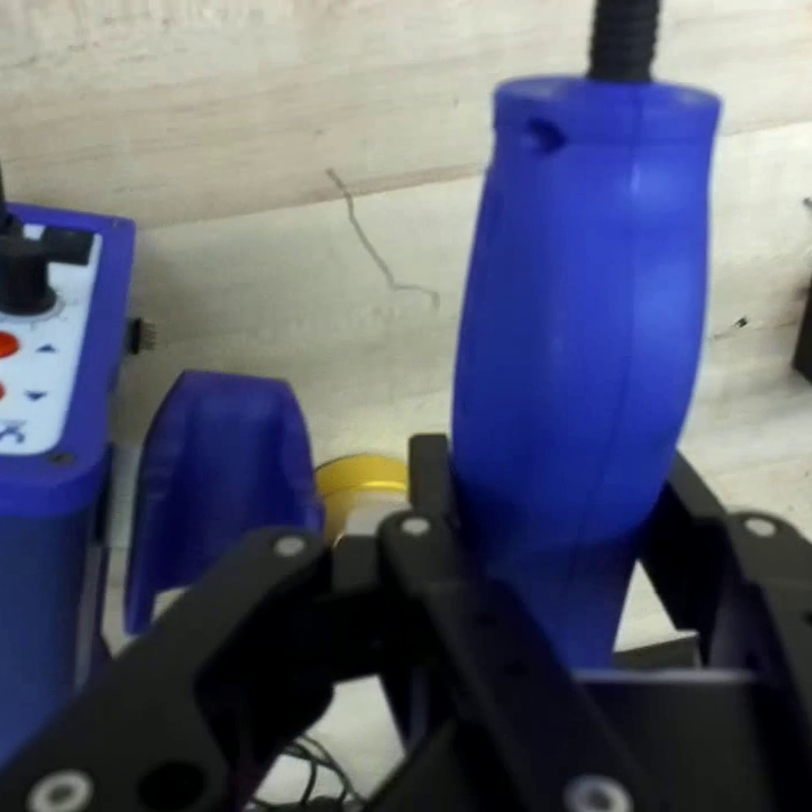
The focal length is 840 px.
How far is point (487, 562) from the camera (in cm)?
14.2
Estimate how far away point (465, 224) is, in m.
0.31
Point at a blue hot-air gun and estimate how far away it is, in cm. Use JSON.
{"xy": [585, 279], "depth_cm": 11.7}
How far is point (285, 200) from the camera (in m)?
0.29
